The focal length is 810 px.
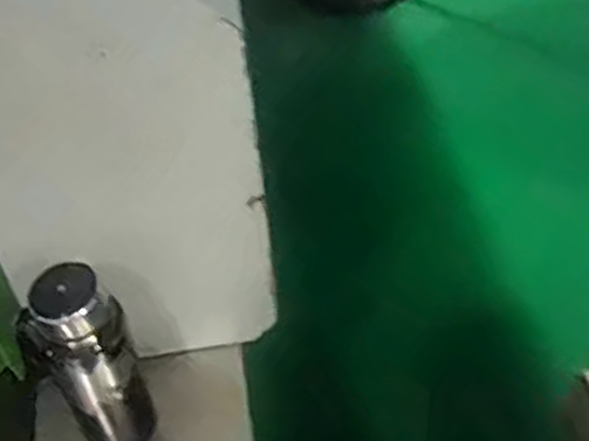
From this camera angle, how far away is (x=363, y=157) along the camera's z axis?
2.620 metres

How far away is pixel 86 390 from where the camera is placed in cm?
76.4

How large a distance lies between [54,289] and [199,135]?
0.191 m

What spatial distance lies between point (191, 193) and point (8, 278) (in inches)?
8.62

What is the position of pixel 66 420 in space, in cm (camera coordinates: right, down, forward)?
(-24.9, 21.8, 87.1)

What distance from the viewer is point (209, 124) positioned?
2.395 ft

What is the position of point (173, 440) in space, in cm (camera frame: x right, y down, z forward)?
(-14.7, 26.7, 98.0)

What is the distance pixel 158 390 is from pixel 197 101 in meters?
0.401

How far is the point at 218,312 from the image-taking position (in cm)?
90.2

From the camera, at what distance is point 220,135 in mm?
737

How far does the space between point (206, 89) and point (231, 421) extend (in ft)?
1.480

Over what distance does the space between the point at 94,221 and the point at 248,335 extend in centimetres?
23.5

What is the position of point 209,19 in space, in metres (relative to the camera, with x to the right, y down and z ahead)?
(-0.070, -0.163, 0.651)

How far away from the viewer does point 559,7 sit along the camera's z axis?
8.631 ft

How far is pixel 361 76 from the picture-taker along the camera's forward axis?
255.1 cm

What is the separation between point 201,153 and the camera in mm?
753

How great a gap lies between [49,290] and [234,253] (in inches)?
7.71

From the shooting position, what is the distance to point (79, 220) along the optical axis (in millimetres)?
802
